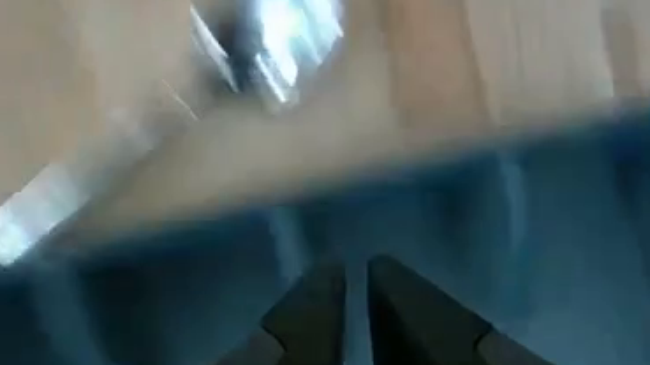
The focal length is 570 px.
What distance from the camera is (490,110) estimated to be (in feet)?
0.652

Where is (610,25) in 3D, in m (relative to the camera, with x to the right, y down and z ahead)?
(0.100, -0.055, 0.202)

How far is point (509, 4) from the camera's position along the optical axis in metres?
0.200

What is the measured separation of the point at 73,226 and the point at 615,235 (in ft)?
0.611

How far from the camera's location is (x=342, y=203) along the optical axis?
0.196m

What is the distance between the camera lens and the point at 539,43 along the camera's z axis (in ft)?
0.657

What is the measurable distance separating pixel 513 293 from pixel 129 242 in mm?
132

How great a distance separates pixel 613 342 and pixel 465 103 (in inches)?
3.77

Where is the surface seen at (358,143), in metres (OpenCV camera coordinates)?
(0.011, -0.013, 0.196)

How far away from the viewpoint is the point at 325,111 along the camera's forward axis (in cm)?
19.6

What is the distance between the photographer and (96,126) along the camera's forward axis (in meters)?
0.193

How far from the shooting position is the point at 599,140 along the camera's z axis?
20.0 centimetres

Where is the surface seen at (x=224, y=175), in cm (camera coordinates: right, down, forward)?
(-3.4, -0.2, 19.4)

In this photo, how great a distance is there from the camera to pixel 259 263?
0.194 meters

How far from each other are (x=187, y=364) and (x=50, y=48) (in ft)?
0.388

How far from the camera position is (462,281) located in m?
0.196

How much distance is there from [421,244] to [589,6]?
102 mm

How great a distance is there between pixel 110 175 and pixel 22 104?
0.039 m
